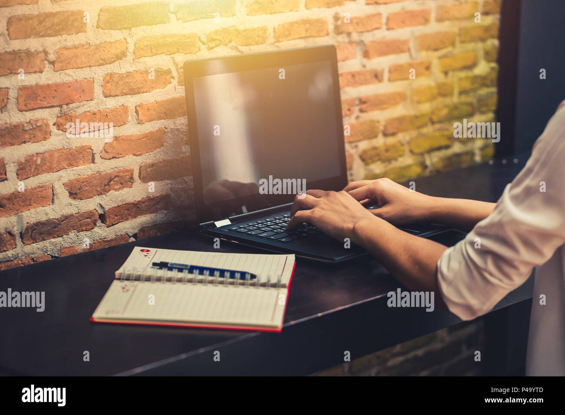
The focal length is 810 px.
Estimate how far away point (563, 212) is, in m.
0.81
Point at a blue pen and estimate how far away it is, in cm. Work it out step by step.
Pixel: (203, 270)
Opposite edges: (151, 264), (256, 276)
Apparent size = sqrt((256 - 151)**2 + (276 - 264)**2) = 106 px
True size ~ 12.3 cm
Depth = focal length * true size / apparent size = 810 * 12.3 / 106 = 94.0 cm
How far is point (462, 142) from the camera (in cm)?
154.1
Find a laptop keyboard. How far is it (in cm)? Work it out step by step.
Pixel: (276, 229)
Opposite edges: (227, 227), (319, 231)
Apparent size = sqrt((319 - 227)**2 + (231 - 227)**2) = 92 px
True size ~ 12.6 cm
Depth = focal length * true size / apparent size = 810 * 12.6 / 92 = 110.9 cm
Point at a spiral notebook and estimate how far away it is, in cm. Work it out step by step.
Pixel: (199, 291)
Opposite edges: (104, 296), (288, 289)
Apparent size = sqrt((288 - 104)**2 + (296 - 289)**2) = 184 px
True size ~ 20.9 cm
Depth = focal length * true size / apparent size = 810 * 20.9 / 184 = 92.0 cm
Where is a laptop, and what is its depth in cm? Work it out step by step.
Pixel: (269, 146)
Opposite edges: (248, 54), (291, 253)
Apparent size = sqrt((291 - 248)**2 + (253 - 54)**2) = 204 px
True size ~ 29.5 cm
Depth = focal length * true size / apparent size = 810 * 29.5 / 204 = 117.1 cm
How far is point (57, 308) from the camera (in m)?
0.95
